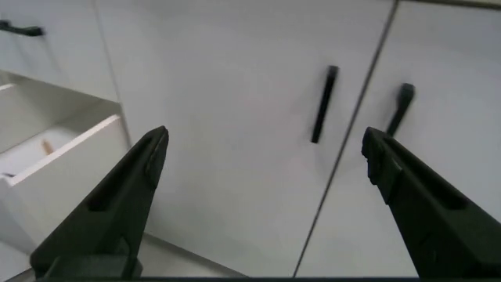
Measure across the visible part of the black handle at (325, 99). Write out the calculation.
Actual size ≈ 9.9 cm
Edges: (315, 142), (333, 66)
Size in the image = sqrt((333 - 315)^2 + (142 - 66)^2) = 78 px
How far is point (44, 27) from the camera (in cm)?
43.6
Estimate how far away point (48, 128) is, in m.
0.685
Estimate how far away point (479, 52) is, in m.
0.239
